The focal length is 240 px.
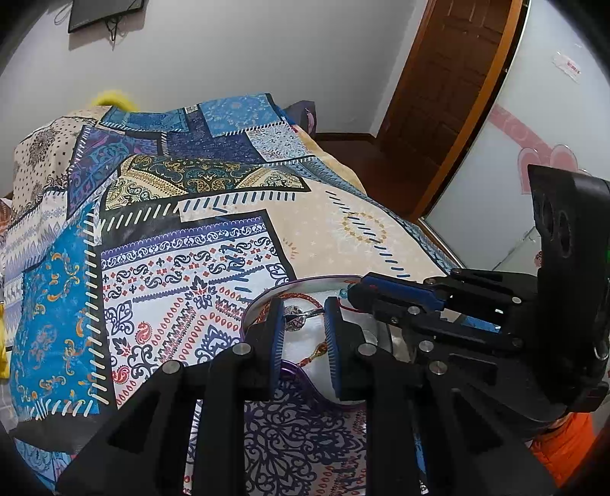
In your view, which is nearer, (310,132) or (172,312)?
(172,312)

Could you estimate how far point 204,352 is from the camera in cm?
14.3

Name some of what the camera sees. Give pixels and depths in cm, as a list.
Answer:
- round box (263, 298): 15.4 cm

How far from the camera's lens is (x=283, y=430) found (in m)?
0.114

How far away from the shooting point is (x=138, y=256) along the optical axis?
16.1 centimetres

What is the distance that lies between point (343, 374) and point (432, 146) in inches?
73.83

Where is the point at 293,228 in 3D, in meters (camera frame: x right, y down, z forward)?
(-0.012, -0.018, 0.233)

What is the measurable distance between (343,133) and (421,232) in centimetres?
179.3

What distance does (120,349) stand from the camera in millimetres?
119

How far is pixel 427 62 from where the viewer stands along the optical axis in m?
1.197

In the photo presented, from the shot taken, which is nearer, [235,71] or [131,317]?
[131,317]

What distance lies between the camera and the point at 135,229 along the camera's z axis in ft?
0.555

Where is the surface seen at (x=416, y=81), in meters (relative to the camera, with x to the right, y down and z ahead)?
(0.874, -1.299, 1.361)

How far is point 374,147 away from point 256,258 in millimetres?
2116

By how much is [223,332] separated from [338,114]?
6.121 ft

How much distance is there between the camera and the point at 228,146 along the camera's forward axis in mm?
480

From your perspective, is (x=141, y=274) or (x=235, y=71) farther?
(x=235, y=71)

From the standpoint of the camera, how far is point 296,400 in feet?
0.427
